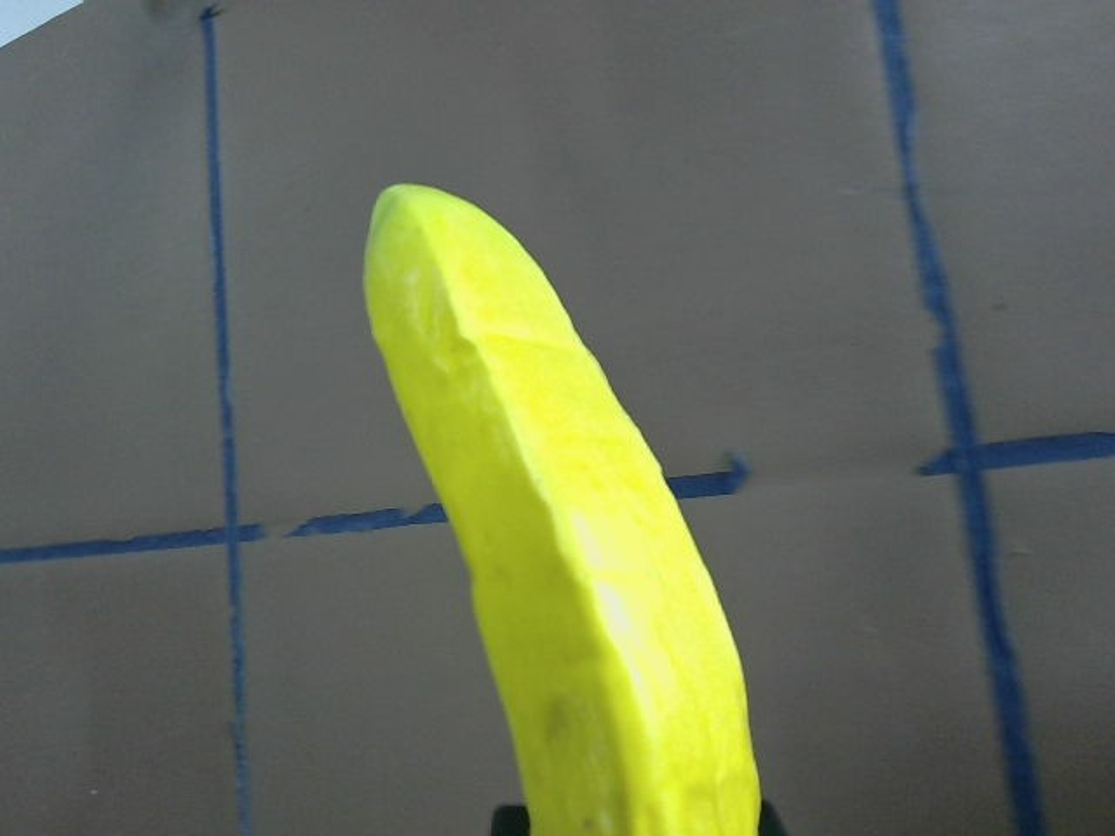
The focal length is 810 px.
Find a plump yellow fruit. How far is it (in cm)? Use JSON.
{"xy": [614, 660], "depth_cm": 11.0}
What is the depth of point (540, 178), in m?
0.411
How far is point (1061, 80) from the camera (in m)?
0.313
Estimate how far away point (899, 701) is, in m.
0.319
